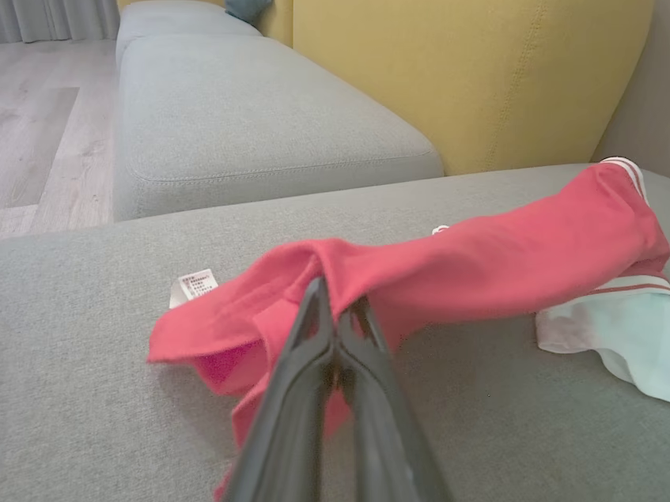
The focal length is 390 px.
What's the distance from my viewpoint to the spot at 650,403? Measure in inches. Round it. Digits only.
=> 10
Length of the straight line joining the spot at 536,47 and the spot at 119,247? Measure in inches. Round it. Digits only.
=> 25
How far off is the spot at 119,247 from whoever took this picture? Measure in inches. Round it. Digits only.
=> 14
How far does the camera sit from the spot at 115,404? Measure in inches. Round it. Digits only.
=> 9
